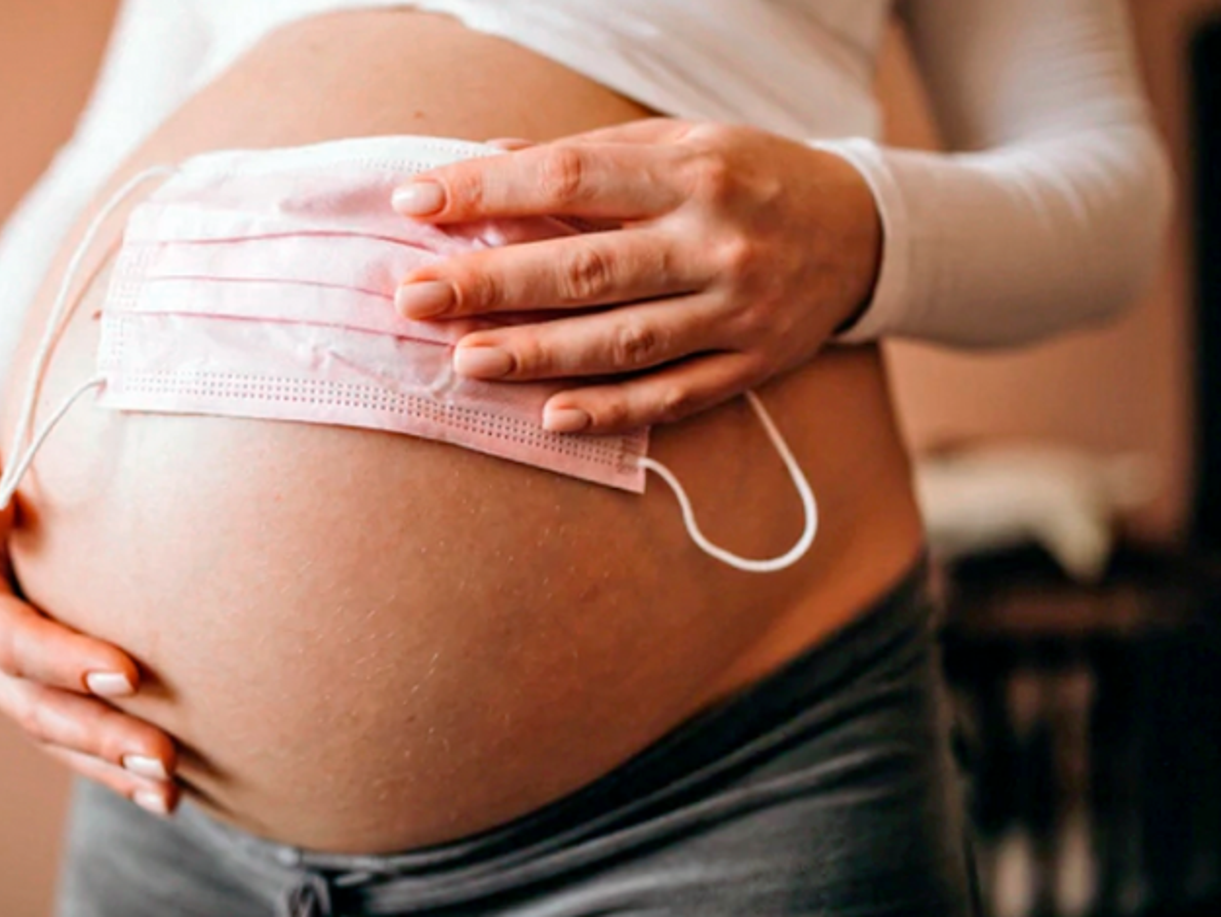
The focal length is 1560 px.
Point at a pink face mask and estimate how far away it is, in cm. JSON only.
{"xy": [324, 318], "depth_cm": 48.5}
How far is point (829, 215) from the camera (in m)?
0.520
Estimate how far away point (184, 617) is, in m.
0.503
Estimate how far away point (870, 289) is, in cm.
54.3
